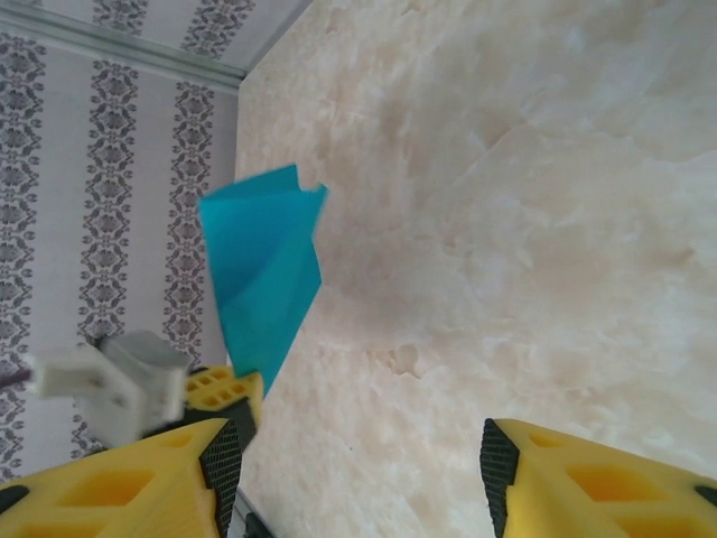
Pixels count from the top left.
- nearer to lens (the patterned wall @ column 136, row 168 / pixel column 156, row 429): pixel column 156, row 429
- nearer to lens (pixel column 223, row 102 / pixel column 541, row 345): pixel column 541, row 345
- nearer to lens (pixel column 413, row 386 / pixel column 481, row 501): pixel column 481, row 501
